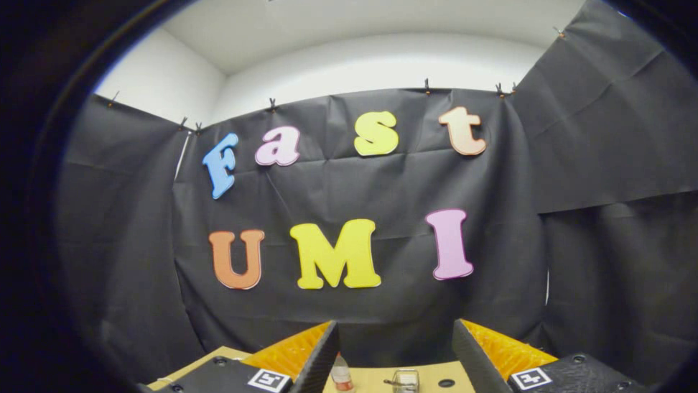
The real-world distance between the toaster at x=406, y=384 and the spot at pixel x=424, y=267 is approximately 51.8 cm.
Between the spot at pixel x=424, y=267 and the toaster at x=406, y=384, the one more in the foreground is the toaster at x=406, y=384.
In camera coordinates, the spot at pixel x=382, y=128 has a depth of 100.4 cm.
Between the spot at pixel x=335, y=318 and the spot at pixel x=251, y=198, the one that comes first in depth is the spot at pixel x=335, y=318.
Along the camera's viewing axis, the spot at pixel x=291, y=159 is 104.5 cm out.
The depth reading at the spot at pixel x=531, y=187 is 75.2 cm.
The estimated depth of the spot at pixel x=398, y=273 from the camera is 84.1 cm.
